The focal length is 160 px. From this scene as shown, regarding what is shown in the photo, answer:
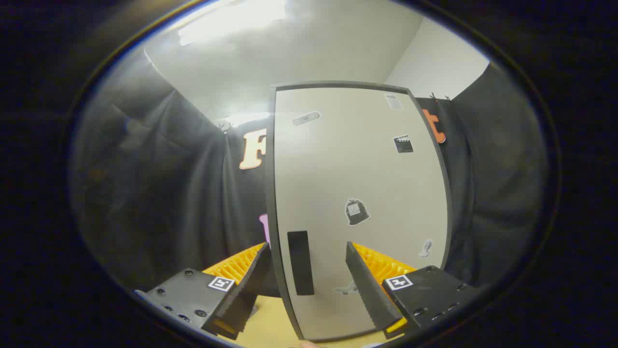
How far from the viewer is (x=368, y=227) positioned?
0.215 metres

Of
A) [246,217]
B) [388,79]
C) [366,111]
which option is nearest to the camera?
[366,111]

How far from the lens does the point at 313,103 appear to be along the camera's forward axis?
0.270 meters

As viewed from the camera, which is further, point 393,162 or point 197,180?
point 197,180

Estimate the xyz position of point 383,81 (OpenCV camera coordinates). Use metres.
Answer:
(0.736, -1.185, 1.218)

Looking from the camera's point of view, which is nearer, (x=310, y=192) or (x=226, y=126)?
(x=310, y=192)

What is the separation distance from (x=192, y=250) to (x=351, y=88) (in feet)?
3.322

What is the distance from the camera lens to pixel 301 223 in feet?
0.717

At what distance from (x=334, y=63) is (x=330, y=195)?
1474mm

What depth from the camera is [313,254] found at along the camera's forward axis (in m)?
0.206

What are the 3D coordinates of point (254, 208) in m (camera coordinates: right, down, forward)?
(-0.280, 0.151, 0.704)

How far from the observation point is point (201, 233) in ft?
2.160

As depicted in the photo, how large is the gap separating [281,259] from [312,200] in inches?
4.41

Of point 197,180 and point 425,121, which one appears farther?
point 197,180

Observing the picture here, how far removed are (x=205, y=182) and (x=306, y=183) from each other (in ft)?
2.619

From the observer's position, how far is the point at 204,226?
688mm

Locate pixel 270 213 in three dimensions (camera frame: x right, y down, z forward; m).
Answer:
(-0.063, 0.057, 0.222)

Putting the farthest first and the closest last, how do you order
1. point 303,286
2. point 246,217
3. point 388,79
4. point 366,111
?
point 388,79 > point 246,217 > point 366,111 > point 303,286

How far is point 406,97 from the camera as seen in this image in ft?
0.932

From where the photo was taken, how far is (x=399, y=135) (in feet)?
0.832

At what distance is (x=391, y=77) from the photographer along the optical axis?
1.065 metres

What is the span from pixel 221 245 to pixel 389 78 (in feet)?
6.684

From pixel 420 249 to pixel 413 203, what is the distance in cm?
9.8
